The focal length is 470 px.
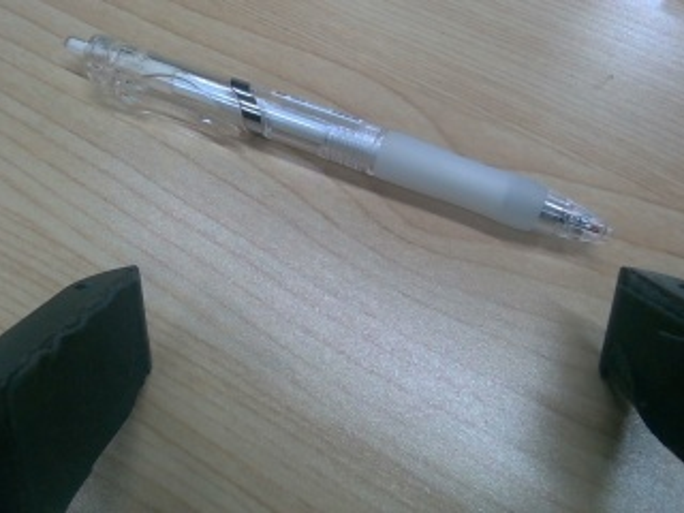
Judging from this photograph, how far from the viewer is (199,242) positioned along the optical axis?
0.358 ft

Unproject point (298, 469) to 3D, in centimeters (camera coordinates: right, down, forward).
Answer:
(-0.8, 4.0, 8.8)

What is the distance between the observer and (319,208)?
11.4cm

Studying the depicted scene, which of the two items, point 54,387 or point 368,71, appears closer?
point 54,387

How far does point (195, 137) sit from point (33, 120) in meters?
0.046

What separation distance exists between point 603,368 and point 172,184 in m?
0.107

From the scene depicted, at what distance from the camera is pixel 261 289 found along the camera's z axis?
0.104 metres

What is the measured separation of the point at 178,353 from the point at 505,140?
3.82 inches

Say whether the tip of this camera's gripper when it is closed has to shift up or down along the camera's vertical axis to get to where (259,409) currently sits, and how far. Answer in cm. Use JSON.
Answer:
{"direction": "down", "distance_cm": 2.4}

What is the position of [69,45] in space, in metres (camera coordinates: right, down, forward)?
(-0.080, -0.062, 0.134)

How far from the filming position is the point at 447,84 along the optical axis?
0.133 m

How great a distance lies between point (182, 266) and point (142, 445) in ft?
0.127

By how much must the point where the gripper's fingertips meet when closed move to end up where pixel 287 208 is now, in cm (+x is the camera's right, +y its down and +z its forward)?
(-2.0, -1.8, 0.1)

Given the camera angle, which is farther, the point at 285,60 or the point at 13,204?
the point at 285,60

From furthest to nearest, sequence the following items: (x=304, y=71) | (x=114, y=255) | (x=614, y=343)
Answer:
(x=304, y=71), (x=114, y=255), (x=614, y=343)

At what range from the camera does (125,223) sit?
11.1cm

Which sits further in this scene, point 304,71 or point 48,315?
point 304,71

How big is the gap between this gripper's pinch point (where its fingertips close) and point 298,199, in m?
0.027

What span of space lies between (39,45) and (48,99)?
2.4cm

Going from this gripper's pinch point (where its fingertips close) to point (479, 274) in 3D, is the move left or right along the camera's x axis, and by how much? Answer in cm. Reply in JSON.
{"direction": "right", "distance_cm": 2.5}

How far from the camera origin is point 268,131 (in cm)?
11.8

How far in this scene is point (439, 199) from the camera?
115mm

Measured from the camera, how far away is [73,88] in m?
0.131

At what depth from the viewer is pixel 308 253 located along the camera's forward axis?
108 mm

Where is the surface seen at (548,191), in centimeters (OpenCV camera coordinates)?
(4.7, -1.5, 10.6)

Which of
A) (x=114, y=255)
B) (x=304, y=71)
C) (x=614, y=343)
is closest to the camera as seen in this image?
(x=614, y=343)

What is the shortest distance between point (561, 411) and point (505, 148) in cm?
6.6
